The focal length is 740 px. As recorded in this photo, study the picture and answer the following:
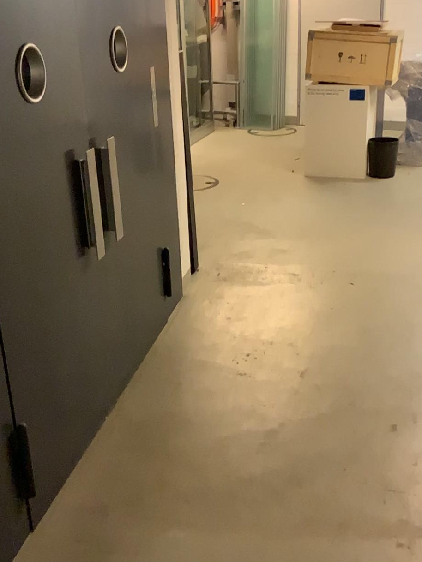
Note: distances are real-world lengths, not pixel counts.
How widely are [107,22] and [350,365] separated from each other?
6.52ft

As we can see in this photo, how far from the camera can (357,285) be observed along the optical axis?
464cm

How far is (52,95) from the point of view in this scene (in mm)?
2688

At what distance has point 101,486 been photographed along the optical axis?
2900 mm

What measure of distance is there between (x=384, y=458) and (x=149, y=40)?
7.81ft

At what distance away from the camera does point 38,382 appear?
105 inches

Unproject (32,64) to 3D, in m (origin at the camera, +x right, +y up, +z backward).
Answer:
(-0.59, 0.71, -2.45)

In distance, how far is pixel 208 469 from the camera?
2976 mm

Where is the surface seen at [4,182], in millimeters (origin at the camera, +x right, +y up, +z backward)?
(-657, 315, -2375)

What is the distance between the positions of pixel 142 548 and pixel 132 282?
1.49 meters

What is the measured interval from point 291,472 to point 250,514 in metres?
0.30

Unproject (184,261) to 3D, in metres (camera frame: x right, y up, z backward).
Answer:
(-0.16, 0.12, -4.47)

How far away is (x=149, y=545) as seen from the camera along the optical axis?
8.48ft

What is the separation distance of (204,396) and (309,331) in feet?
2.82

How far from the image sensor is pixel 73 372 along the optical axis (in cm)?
300

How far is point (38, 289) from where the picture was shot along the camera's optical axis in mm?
2654

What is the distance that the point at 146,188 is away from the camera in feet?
12.8

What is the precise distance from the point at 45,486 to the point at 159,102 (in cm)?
216
